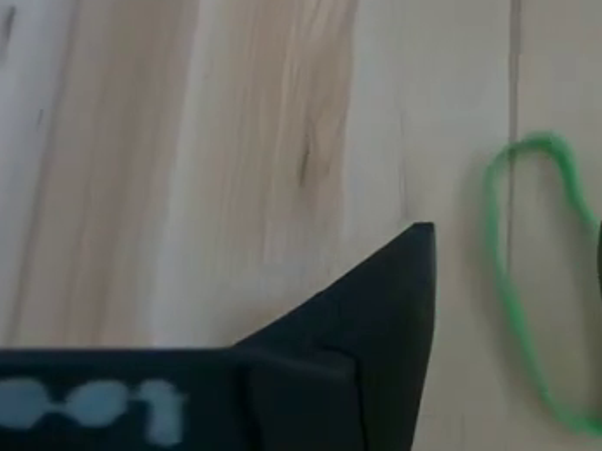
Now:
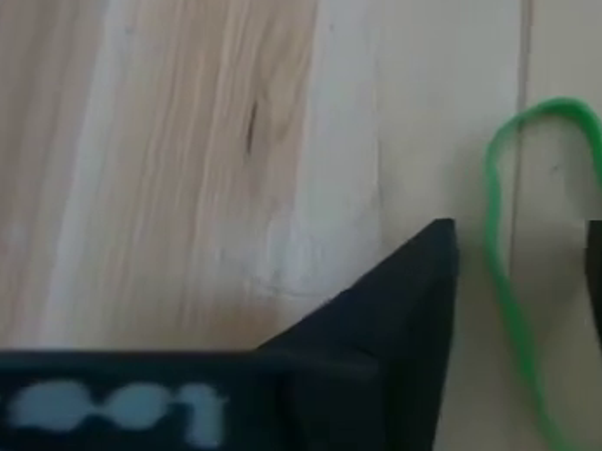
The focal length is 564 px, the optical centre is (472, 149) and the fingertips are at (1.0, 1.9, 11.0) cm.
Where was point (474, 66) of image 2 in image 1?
[474, 109]
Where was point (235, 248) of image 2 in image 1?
[296, 259]
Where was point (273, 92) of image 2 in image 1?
[320, 131]
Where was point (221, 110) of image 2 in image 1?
[281, 143]
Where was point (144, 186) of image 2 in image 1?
[224, 210]
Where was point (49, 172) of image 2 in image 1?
[151, 199]
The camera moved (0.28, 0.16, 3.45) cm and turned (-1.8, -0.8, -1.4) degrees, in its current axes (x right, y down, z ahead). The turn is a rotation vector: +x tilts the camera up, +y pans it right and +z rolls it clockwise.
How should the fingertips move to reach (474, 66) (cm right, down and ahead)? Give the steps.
In image 1: (474, 109)
Lens distortion: small
Without the rotation = (474, 109) rotated by (1.8, 0.8, 1.4) degrees = (483, 91)
Disparity in y = 91 - 66 = 25 px
Pixels from centre = 91 - 149 = -58 px
Depth = (focal length · move down - pixels from centre · move ahead) / disparity = (564 · 0.16 - (-58) · 3.45) / 25 = (90.24 - (-200.1)) / 25 = 290.34 / 25 = 11.6 cm
Right of the camera = (x - centre x) · depth / focal length = (474 - 472) · 11.6 / 564 = 0.0 cm
Down from the camera = (y - centre y) · depth / focal length = (66 - 149) · 11.6 / 564 = -1.7 cm
From the fingertips = (right, down, depth) - fingertips = (0.0, -1.7, 11.6) - (1.0, 1.9, 11.0) = (-1.0, -3.6, 0.6) cm
If I closed now, would that point be between the fingertips? no
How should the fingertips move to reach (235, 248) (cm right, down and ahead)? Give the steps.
In image 1: (296, 259)
Lens distortion: small
Without the rotation = (296, 259) rotated by (1.8, 0.8, 1.4) degrees = (303, 236)
Disparity in x = 303 - 235 = 68 px
Pixels from centre = 303 - 472 = -169 px
Depth = (focal length · move right - pixels from centre · move ahead) / disparity = (564 · 0.28 - (-169) · 3.45) / 68 = (157.92 - (-583.05)) / 68 = 740.97 / 68 = 10.9 cm
Right of the camera = (x - centre x) · depth / focal length = (235 - 472) · 10.9 / 564 = -4.6 cm
Down from the camera = (y - centre y) · depth / focal length = (248 - 149) · 10.9 / 564 = 1.9 cm
From the fingertips = (right, down, depth) - fingertips = (-4.6, 1.9, 10.9) - (1.0, 1.9, 11.0) = (-5.6, 0.0, -0.1) cm
If I closed now, would that point be between the fingertips? no
